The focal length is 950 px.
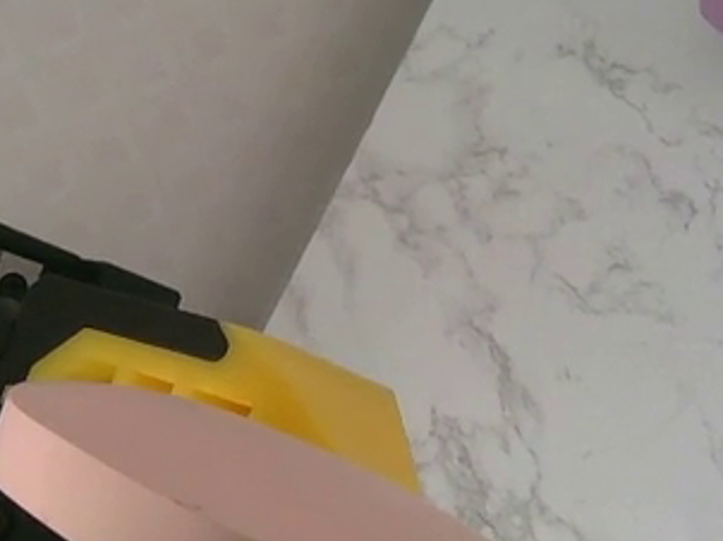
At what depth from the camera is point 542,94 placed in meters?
0.585

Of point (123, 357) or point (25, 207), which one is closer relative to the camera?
point (123, 357)

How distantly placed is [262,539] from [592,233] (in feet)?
1.550

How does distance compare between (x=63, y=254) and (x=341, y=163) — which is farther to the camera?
(x=341, y=163)

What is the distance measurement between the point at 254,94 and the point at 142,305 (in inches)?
23.87

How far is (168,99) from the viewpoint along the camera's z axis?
689 mm

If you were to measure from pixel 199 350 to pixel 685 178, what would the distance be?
1.335ft

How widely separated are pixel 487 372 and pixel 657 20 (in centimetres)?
21.3

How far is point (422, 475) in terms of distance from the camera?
56.2 centimetres

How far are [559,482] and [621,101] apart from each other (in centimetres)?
21.0

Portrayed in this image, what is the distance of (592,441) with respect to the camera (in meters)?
0.483

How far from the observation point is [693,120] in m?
0.498

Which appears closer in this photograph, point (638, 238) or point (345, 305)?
point (638, 238)

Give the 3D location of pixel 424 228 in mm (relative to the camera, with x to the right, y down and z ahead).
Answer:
(40, -27, 628)

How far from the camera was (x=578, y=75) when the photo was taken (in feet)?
1.863

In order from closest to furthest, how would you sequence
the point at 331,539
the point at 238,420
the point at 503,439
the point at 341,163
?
the point at 331,539 → the point at 238,420 → the point at 503,439 → the point at 341,163

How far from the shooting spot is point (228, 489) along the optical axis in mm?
81

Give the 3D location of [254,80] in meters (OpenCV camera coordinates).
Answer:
(-0.082, -0.143, 0.720)

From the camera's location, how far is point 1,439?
8.8cm

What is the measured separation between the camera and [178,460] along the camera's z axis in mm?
85

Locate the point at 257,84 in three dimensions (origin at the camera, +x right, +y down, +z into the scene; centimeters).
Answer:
(-8.0, -14.0, 72.3)

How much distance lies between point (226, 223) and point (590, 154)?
1.048 ft

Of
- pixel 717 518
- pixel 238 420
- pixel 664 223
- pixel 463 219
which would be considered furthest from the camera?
pixel 463 219
